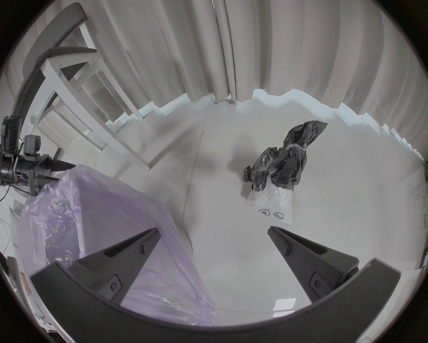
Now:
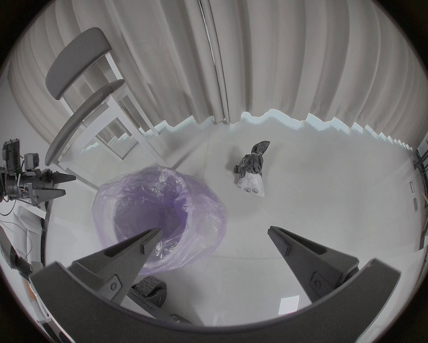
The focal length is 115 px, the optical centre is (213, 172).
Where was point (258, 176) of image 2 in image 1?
[289, 193]
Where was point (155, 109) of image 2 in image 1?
[140, 87]
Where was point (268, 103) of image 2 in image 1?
[291, 80]
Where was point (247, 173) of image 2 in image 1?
[269, 185]
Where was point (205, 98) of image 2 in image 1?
[203, 68]
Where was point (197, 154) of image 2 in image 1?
[186, 144]
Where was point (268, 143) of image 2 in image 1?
[323, 125]
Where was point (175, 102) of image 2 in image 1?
[162, 74]
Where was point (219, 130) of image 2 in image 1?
[220, 110]
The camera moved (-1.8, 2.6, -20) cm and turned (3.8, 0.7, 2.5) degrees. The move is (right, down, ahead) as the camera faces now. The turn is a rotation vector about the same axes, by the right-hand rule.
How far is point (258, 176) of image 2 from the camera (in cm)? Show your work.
Same point in image 1: (289, 193)
Lens distortion: too large to triangulate
Estimated depth ~ 38.7 cm
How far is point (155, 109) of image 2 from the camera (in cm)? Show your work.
Same point in image 1: (140, 87)
Lens distortion: too large to triangulate
Estimated depth ~ 70.8 cm
